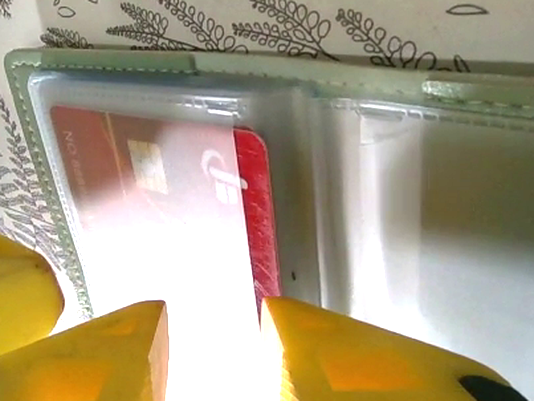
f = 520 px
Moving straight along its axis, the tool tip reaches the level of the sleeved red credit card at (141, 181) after 2.2cm.
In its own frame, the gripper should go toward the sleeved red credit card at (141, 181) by 1.5cm left and 1.7cm up.
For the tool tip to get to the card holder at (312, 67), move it 1.6cm right, 4.4cm up and 1.3cm forward.
